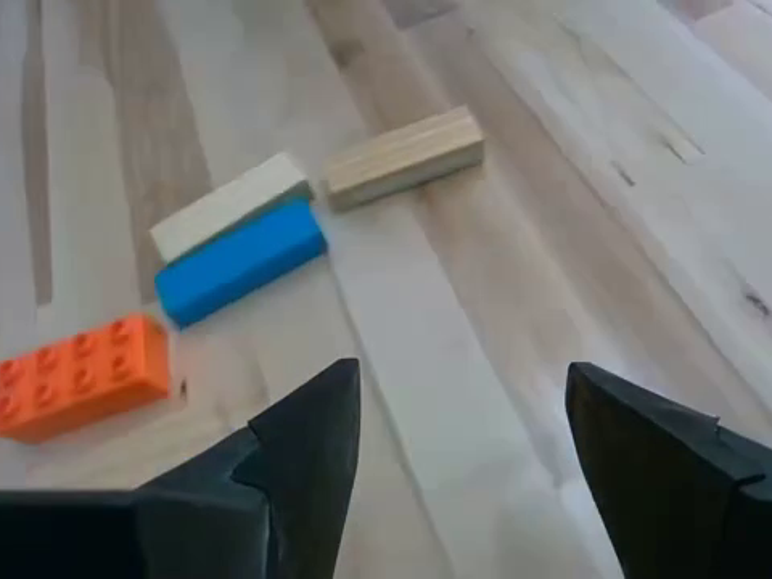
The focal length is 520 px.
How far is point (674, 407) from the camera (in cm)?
7.8
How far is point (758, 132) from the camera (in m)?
0.235
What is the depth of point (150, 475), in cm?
18.7
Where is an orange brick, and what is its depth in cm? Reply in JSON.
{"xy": [95, 375], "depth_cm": 20.5}
